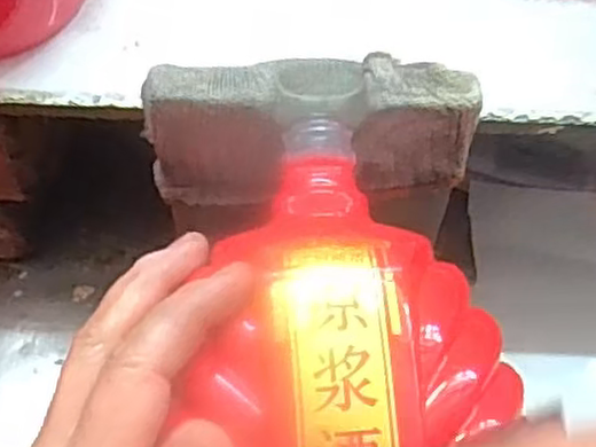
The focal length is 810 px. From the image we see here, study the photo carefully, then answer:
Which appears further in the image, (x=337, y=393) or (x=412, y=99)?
(x=412, y=99)

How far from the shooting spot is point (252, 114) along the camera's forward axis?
0.282 m

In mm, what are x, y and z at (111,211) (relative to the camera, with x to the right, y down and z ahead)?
(-103, -7, 445)

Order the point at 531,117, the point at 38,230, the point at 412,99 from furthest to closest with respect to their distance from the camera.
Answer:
the point at 38,230
the point at 531,117
the point at 412,99

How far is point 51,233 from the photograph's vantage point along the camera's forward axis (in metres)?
0.431

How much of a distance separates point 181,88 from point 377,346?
0.113m

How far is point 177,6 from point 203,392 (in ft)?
0.584

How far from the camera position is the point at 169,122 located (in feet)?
0.941

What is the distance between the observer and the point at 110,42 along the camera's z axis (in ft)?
1.082

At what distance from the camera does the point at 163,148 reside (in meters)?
0.301

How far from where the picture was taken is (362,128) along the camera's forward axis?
28.7 centimetres

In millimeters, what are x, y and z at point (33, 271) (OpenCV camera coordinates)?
(-137, 25, 419)

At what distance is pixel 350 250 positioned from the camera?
0.808ft

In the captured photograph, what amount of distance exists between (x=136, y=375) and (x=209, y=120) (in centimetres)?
10.1

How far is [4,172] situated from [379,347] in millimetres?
197

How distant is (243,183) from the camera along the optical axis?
31.3 centimetres

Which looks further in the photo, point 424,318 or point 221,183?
point 221,183

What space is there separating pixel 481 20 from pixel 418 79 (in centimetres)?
7.7

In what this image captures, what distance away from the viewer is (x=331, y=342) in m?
0.231

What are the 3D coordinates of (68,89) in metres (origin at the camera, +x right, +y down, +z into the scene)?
(-0.091, -0.053, 0.318)

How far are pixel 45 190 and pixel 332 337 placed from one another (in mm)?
249

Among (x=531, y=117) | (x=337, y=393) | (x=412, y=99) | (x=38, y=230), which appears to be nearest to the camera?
(x=337, y=393)
